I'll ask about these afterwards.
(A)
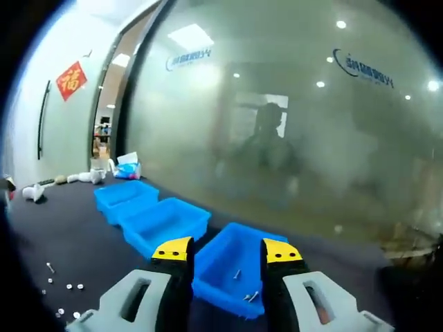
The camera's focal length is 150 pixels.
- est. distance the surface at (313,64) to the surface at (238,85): 23.7 cm
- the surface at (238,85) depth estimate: 38.1 cm
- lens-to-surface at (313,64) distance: 27.9 cm
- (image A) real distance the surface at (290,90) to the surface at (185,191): 47.5 cm
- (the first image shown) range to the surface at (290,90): 32.3 cm
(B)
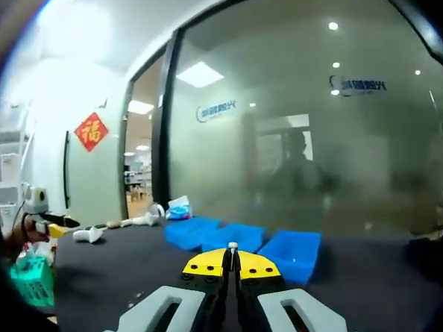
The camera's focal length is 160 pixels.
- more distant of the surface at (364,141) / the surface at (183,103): the surface at (183,103)
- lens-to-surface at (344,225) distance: 38.8 cm
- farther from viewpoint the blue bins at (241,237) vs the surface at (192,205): the surface at (192,205)
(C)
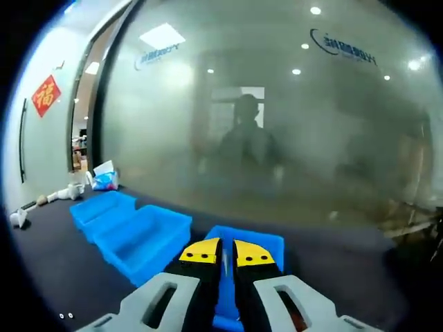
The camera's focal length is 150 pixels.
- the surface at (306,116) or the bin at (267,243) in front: the bin at (267,243)
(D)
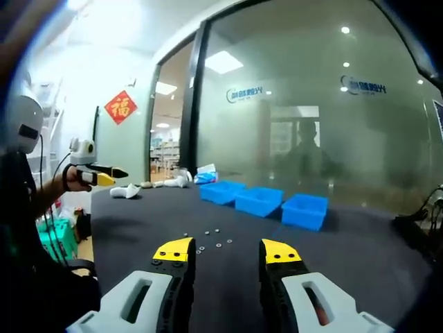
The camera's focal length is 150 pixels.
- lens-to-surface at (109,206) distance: 36.2 cm
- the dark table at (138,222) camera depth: 31.3 cm
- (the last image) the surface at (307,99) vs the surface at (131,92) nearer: the surface at (307,99)
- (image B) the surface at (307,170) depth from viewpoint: 48.3 cm
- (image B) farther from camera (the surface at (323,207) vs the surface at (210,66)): the surface at (210,66)
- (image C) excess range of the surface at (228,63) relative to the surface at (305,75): 4.8 cm
